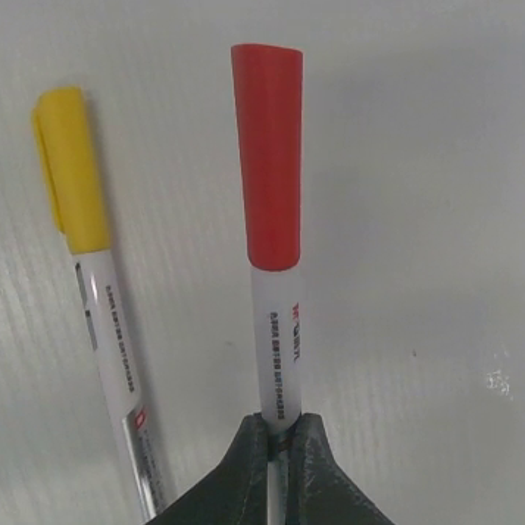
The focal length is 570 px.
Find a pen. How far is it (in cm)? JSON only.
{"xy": [61, 115], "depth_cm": 14.5}
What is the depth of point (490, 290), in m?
0.192
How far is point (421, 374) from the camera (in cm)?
19.1
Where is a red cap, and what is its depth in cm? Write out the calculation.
Pixel: (266, 71)
Endpoints: (266, 46), (266, 269)
Apparent size = 269 − 46 = 223 px
Physical size ≈ 4.1 cm
Depth = focal length × physical size ÷ apparent size = 570 × 4.1 ÷ 223 = 10.5 cm
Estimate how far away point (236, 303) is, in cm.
17.3
